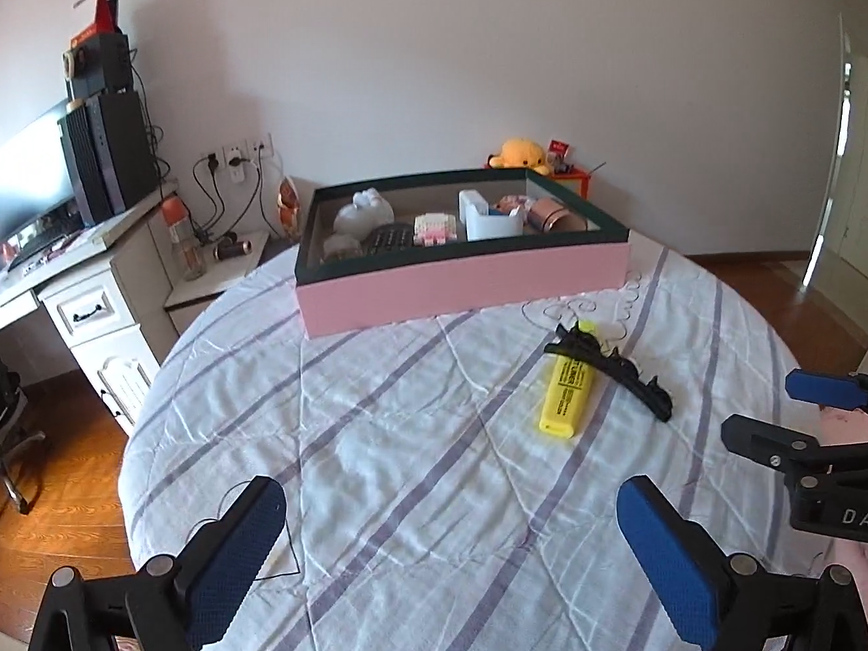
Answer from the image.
I'm curious how wide the yellow highlighter is. [inches] Digits only. -> 1.0
Between the hair clip at (575,344) and the striped white bedspread at (469,621), what's the distance, in inches? Digits only. -> 6.9
quick check: the pink box or the hair clip closer to cam? -> hair clip
Estimate the distance from the camera to the yellow highlighter. [inches] Digits only. -> 9.5
